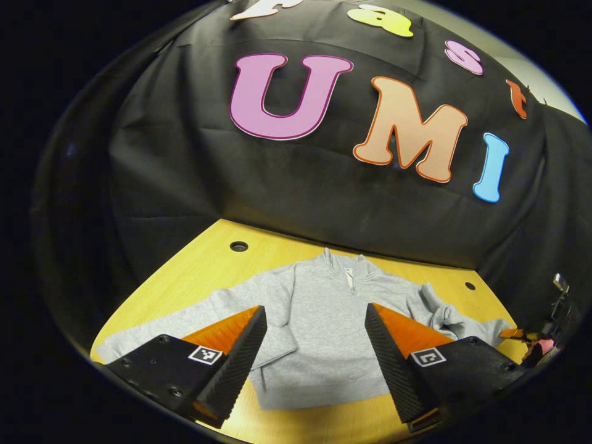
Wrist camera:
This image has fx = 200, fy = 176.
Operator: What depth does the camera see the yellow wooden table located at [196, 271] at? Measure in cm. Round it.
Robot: 42 cm
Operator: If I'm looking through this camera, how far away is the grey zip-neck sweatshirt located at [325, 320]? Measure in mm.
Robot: 341 mm
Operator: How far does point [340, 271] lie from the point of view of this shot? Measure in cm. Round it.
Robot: 49 cm
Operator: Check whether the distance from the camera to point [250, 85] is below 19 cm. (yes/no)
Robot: no
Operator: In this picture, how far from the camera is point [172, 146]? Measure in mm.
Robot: 498 mm
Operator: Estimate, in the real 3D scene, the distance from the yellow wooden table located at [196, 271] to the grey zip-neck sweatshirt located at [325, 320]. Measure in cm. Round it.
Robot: 32 cm
